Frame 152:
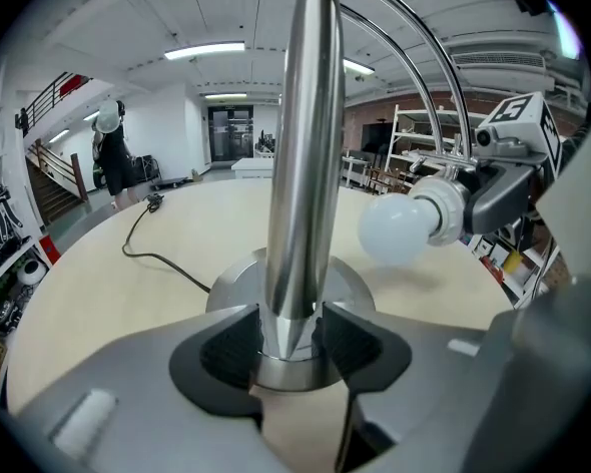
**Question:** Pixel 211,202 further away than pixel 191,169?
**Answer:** nope

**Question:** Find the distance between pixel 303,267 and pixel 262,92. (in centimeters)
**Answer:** 589 centimeters

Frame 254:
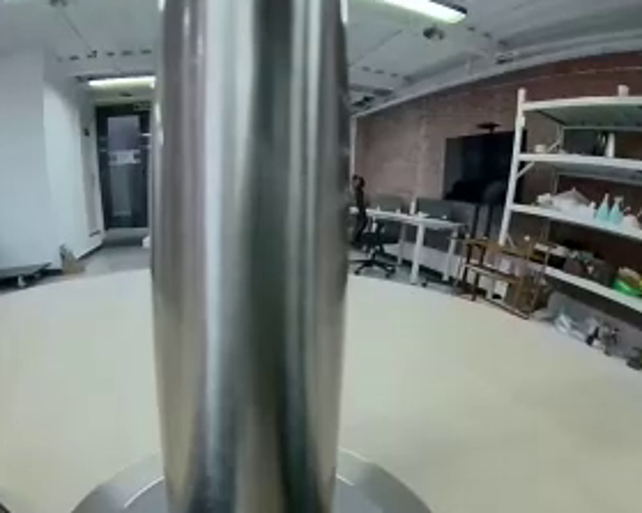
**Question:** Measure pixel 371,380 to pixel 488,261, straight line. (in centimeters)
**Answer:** 346 centimeters

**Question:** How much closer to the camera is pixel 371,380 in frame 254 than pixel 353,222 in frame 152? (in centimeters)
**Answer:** 6 centimeters

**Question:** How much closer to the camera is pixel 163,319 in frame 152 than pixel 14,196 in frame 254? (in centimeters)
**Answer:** 326 centimeters

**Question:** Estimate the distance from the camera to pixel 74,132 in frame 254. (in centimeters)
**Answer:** 451 centimeters

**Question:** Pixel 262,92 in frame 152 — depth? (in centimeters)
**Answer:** 362 centimeters

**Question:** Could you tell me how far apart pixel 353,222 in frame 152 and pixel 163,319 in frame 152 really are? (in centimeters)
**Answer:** 38 centimeters

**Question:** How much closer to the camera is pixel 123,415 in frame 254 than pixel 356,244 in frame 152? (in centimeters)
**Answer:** 7 centimeters

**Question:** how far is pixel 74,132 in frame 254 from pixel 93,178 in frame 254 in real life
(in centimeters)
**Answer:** 89 centimeters

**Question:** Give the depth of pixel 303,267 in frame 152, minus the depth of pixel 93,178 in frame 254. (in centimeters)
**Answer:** -509 centimeters

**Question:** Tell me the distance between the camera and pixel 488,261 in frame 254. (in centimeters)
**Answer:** 336 centimeters

